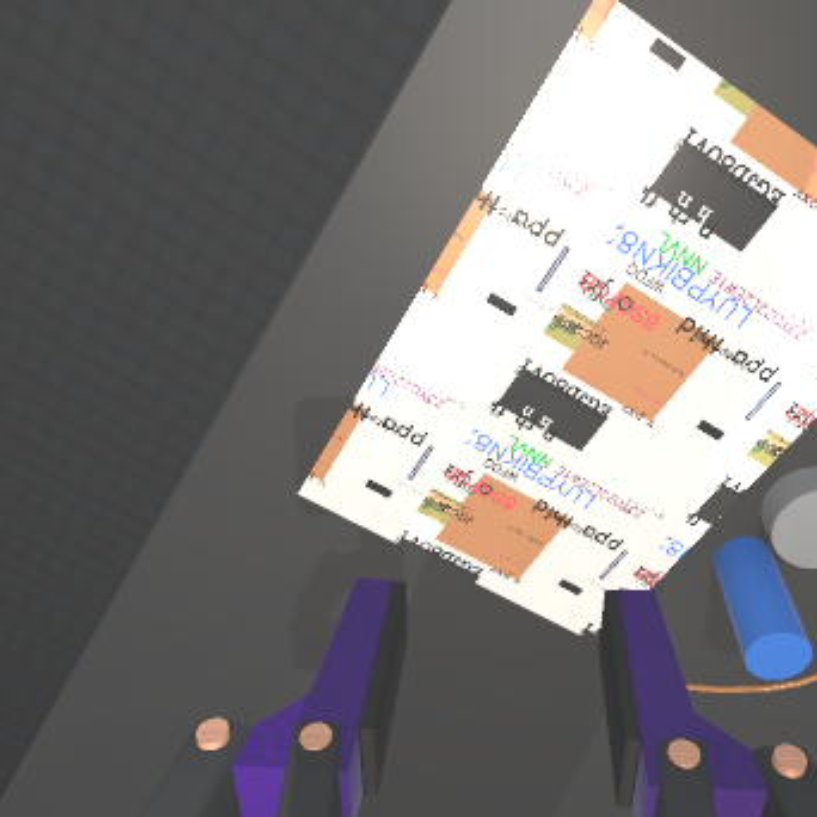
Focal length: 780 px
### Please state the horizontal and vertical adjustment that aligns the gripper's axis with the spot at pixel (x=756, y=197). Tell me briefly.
The offset is 10.8 centimeters right and 3.2 centimeters up.

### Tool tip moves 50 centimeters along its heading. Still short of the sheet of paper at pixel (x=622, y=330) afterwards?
Nope

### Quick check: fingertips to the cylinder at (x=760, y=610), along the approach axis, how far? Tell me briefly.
19.9 centimeters or so.

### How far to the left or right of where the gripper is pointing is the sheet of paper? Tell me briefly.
Approximately 5.3 centimeters right.

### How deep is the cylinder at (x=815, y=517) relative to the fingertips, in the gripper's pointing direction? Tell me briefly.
Something like 23.3 centimeters.

